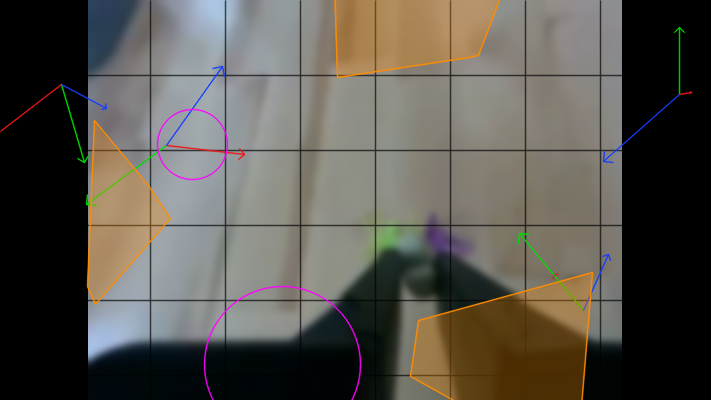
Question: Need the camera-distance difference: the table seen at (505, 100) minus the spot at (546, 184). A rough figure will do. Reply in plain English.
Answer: The table seen at (505, 100) sits 3 centimeters further back.

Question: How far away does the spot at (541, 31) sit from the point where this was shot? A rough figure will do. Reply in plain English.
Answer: The camera is 20 centimeters from the spot at (541, 31).

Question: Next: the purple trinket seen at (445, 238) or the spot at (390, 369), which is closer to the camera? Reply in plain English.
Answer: The closer one is the spot at (390, 369).

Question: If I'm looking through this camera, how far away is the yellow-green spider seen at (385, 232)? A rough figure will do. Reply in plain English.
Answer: The yellow-green spider seen at (385, 232) sits about 17 centimeters away.

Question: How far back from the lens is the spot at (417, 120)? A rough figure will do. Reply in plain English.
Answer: The camera is 19 centimeters from the spot at (417, 120).

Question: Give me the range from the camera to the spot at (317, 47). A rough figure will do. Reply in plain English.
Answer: It's roughly 25 centimeters from the lens.

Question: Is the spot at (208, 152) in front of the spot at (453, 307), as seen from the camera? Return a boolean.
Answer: False

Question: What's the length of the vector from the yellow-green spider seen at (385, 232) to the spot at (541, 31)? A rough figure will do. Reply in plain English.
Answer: It comes to 15 centimeters.

